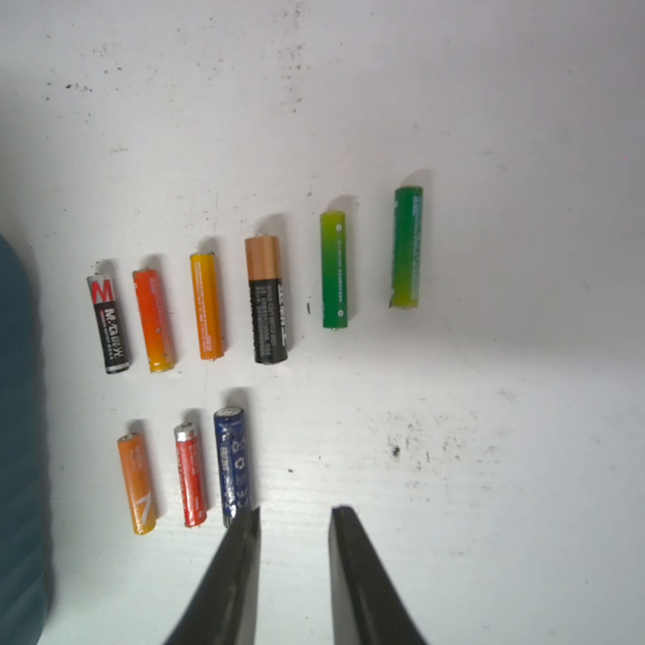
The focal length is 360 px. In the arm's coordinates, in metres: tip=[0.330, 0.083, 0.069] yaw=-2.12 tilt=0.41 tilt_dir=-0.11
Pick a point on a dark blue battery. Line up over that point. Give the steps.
Dark blue battery: pixel (228, 420)
Where the gripper would land: (311, 432)
Offset right in the picture ≈ -0.034 m
Offset up in the picture ≈ 0.006 m
Picture right, in the arm's axes = (cos(yaw), sin(yaw)) = (cos(-2.12), sin(-2.12)) = (-0.522, -0.853)
Picture up, in the arm's axes = (-sin(yaw), cos(yaw)) = (0.853, -0.522)
Move = offset right × picture right + offset up × picture up = -0.034 × (-0.522, -0.853) + 0.006 × (0.853, -0.522) = (0.023, 0.026) m
New position = tip + move = (0.330, 0.083) + (0.023, 0.026) = (0.353, 0.109) m
Distance to move = √(0.023² + 0.026²) = 0.035 m
Lined up before the move (within 0.02 m)? 0.035 ≥ 0.02, so no
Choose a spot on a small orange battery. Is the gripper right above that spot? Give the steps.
Small orange battery: pixel (146, 278)
Where the gripper would land: (311, 432)
Offset right in the picture ≈ -0.072 m
Offset up in the picture ≈ 0.062 m
Picture right, in the arm's axes = (cos(yaw), sin(yaw)) = (cos(-2.12), sin(-2.12)) = (-0.522, -0.853)
Picture up, in the arm's axes = (-sin(yaw), cos(yaw)) = (0.853, -0.522)
Move = offset right × picture right + offset up × picture up = -0.072 × (-0.522, -0.853) + 0.062 × (0.853, -0.522) = (0.090, 0.029) m
New position = tip + move = (0.330, 0.083) + (0.090, 0.029) = (0.420, 0.112) m
Distance to move = √(0.090² + 0.029²) = 0.095 m
Lined up (within 0.02 m)? 0.095 ≥ 0.02, so no
